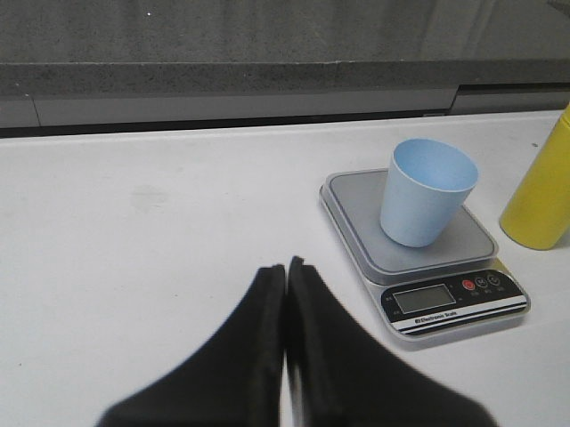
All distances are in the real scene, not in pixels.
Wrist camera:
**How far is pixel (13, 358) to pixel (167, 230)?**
Roughly 16.8 cm

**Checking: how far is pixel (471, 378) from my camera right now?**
Roughly 36.1 cm

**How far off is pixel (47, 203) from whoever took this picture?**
Roughly 45.8 cm

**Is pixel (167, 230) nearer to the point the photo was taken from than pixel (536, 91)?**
Yes

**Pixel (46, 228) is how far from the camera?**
Roughly 43.3 cm

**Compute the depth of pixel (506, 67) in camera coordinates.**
Roughly 65.8 cm

